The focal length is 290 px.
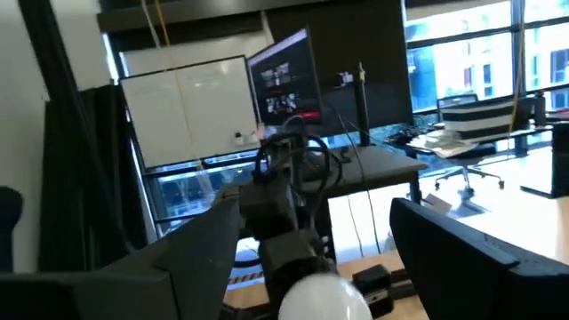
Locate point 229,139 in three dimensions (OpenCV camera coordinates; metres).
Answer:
(-0.569, -0.204, 2.725)

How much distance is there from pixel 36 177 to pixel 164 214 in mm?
1109

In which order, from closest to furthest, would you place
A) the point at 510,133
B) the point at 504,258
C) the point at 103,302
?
the point at 103,302 < the point at 504,258 < the point at 510,133

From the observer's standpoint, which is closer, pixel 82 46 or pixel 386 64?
pixel 82 46

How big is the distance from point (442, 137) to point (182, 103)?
7.323 feet

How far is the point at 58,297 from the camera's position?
3.5 cm

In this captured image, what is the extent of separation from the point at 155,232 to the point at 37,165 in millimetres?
1166

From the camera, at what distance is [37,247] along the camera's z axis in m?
2.34

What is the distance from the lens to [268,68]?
3.871ft

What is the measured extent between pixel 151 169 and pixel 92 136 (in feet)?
8.38

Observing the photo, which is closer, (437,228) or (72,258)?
(437,228)

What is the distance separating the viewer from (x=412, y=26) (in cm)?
331.9

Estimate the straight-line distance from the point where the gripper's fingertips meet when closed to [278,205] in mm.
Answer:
213

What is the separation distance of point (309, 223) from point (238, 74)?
248.2cm

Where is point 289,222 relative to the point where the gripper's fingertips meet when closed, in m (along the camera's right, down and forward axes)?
(-0.011, 0.052, 0.219)

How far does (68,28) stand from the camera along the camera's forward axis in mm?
2622

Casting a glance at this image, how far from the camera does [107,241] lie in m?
0.53

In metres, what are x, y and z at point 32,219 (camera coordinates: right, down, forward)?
(-2.108, 0.478, 2.332)

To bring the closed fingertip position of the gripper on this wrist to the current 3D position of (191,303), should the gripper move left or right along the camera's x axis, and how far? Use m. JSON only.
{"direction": "left", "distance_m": 0.034}

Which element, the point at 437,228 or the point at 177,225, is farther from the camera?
the point at 177,225

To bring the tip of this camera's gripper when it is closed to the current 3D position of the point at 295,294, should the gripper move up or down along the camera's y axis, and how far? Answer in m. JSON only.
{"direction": "down", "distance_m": 0.065}

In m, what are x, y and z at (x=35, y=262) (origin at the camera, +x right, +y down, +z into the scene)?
(-2.054, 0.821, 2.297)

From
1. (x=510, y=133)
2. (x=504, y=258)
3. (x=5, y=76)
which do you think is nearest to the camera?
(x=504, y=258)

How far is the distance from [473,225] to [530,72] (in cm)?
357.2

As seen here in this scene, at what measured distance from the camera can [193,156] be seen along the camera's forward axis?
277.5 cm

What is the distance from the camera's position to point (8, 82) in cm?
240.2

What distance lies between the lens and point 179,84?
2675 mm
